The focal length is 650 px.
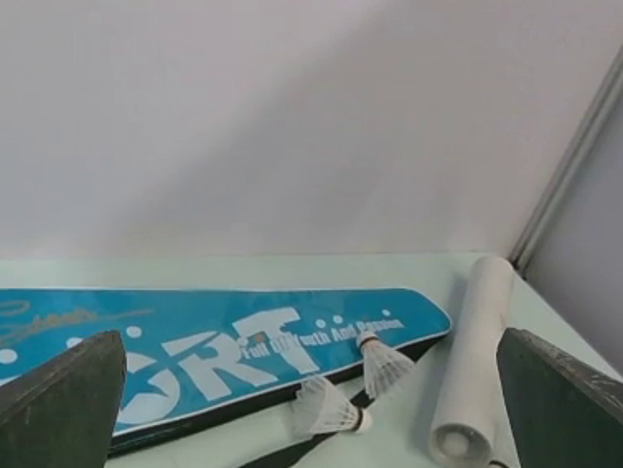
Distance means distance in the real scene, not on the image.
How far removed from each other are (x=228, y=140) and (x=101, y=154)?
0.482ft

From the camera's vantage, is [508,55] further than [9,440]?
Yes

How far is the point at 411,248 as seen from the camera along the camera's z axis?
1016 mm

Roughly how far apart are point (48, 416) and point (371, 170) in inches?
31.67

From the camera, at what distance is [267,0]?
69.6 cm

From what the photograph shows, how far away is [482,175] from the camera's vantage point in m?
0.99

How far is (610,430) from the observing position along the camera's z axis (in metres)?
0.09

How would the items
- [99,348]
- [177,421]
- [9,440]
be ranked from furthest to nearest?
1. [177,421]
2. [99,348]
3. [9,440]

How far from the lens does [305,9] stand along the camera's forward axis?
2.364 ft

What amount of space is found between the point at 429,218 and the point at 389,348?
31.7 centimetres

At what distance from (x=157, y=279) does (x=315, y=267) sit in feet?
0.76

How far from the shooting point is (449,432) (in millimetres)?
679

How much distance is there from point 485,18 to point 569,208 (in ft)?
1.33

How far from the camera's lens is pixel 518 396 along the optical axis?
136 mm

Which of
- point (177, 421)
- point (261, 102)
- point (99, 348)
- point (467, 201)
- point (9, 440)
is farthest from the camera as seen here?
point (467, 201)

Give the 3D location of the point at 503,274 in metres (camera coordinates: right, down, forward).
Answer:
(0.292, 0.062, 0.975)

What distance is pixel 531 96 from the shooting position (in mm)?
939

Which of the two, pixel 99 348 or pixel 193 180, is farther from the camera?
pixel 193 180

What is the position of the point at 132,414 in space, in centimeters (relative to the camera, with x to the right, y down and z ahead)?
(-16.2, 16.3, 57.8)

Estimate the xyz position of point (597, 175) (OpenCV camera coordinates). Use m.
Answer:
(0.463, -0.095, 1.038)

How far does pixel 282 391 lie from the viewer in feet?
2.21

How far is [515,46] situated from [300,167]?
0.34m

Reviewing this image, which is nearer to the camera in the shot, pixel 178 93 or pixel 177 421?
pixel 177 421
